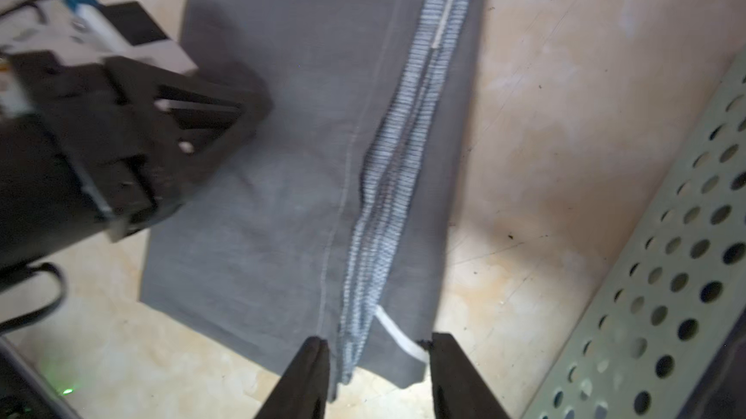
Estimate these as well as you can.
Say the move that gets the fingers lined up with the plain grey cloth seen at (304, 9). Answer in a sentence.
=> Slide 4.5 cm left and 10.4 cm up.
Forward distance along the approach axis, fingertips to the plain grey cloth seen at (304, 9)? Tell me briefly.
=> About 15.4 cm along the axis.
